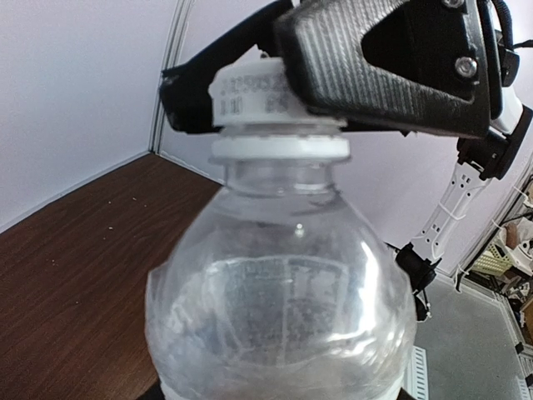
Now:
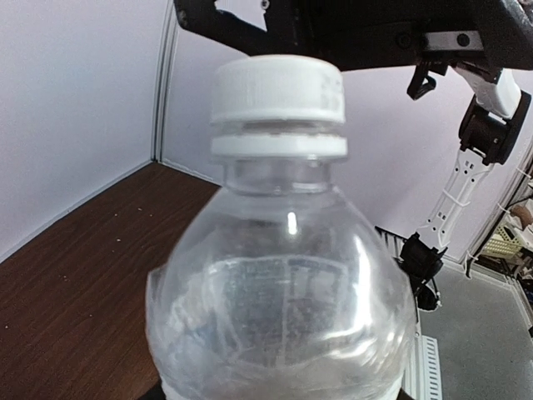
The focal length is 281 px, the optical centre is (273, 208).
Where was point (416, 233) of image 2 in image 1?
[410, 244]
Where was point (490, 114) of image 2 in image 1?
[490, 128]
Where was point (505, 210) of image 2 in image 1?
[499, 227]
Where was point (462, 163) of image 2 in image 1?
[459, 177]
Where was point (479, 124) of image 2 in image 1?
[478, 138]
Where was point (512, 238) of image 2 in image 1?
[503, 256]
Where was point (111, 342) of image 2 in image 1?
[96, 331]
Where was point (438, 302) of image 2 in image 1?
[428, 314]
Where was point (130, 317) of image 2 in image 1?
[117, 307]
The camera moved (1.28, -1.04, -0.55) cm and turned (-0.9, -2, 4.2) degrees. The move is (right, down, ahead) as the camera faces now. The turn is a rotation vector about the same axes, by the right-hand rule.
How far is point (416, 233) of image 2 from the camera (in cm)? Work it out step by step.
Same point in image 1: (410, 244)
Lens distortion: too large to triangulate
Estimated depth ~ 49.0 cm
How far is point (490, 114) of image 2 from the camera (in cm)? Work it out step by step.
Same point in image 1: (490, 128)
Lens distortion: too large to triangulate
Estimated depth ~ 33.6 cm
